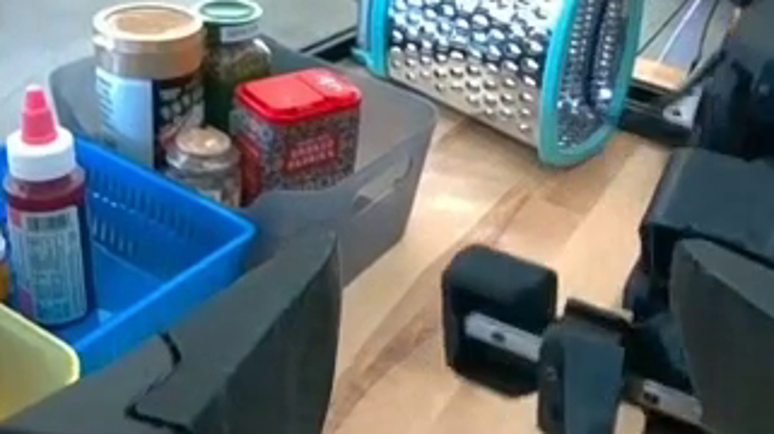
Input: Taking max over x of the image's centre point and the yellow tray located at (10, 365), which would be picked, the centre or the object?
Output: the centre
Input: If the image were rotated 180 degrees, which side would the red-capped bottle located at (42, 186) be on, left or right?
Output: right
